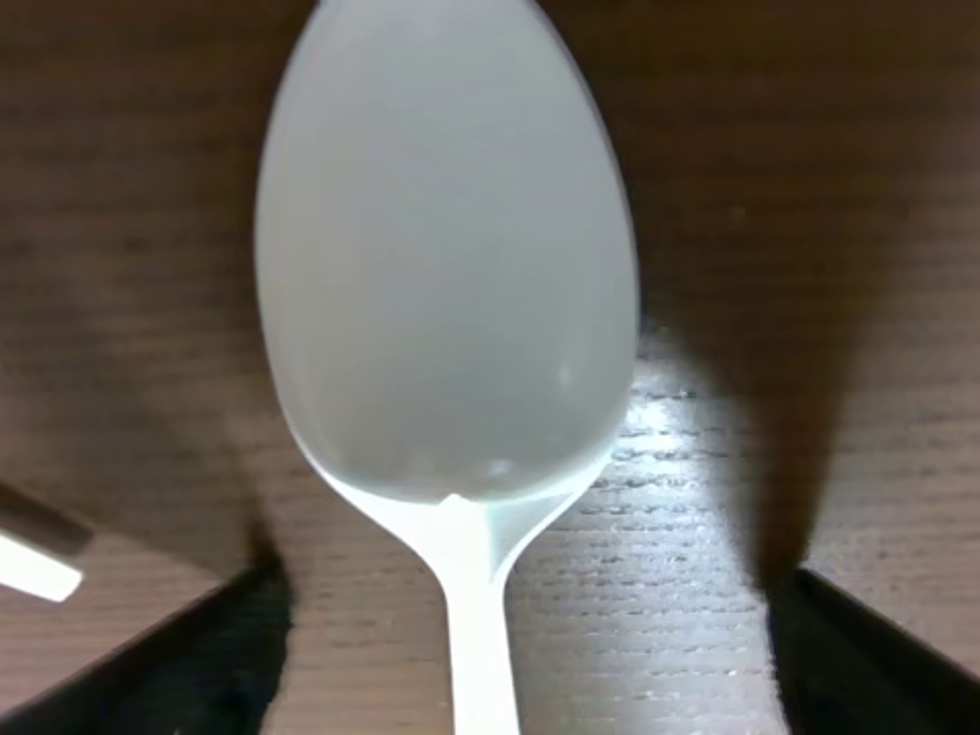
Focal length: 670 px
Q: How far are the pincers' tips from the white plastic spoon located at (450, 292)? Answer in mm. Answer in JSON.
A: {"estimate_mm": 52}
